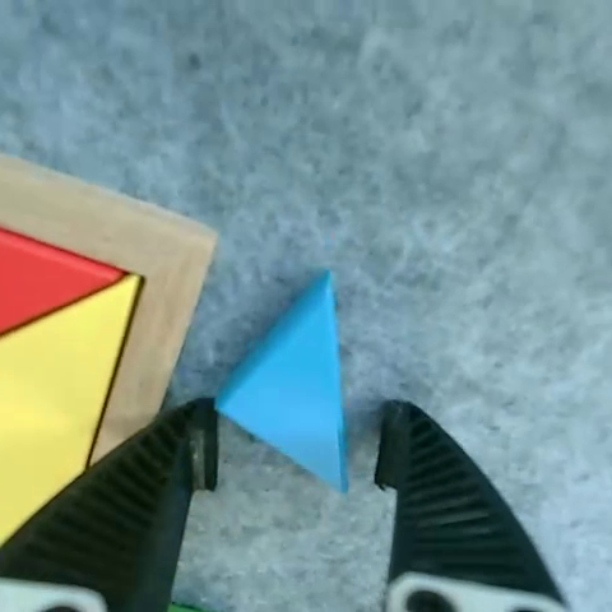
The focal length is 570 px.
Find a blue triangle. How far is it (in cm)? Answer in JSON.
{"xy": [295, 381], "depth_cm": 10.7}
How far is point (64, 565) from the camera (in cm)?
8.0
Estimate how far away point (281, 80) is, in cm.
9.6
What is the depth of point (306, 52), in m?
0.094
